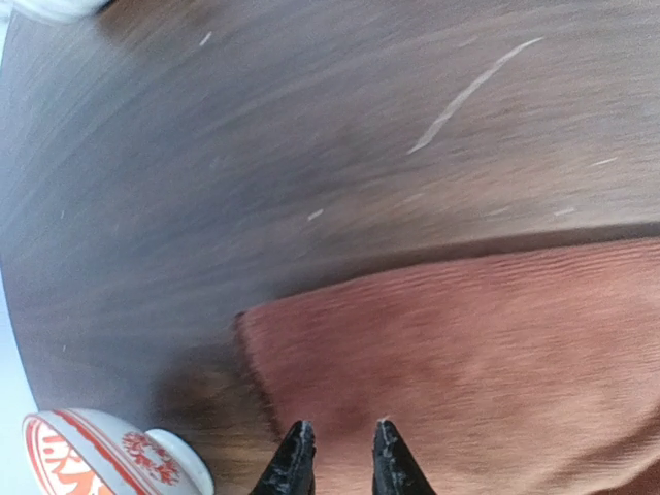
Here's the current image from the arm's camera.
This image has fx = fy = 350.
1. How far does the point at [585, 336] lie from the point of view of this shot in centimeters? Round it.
9
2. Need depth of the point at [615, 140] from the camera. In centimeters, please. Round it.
8
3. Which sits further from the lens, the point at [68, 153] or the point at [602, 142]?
point at [68, 153]
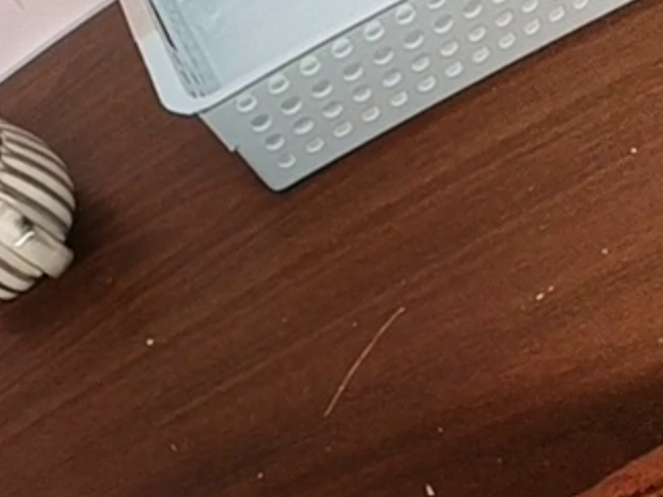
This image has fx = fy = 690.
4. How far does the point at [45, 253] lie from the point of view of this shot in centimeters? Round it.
30
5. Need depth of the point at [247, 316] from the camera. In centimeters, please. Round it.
31
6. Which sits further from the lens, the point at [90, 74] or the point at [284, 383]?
point at [90, 74]
